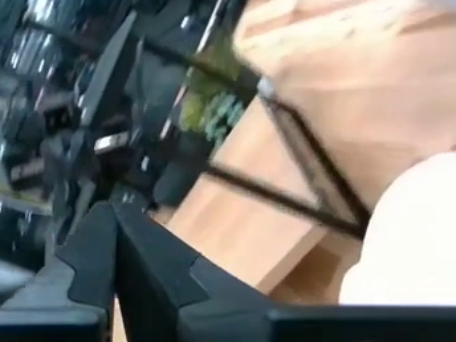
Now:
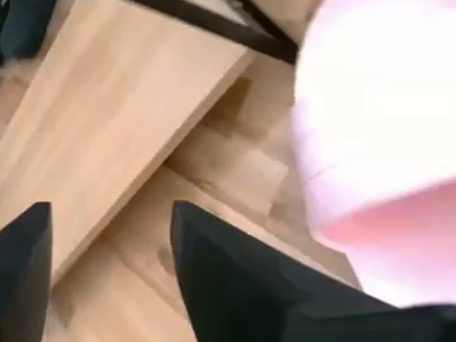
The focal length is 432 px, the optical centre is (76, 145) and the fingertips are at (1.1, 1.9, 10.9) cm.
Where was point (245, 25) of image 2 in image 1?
[317, 207]
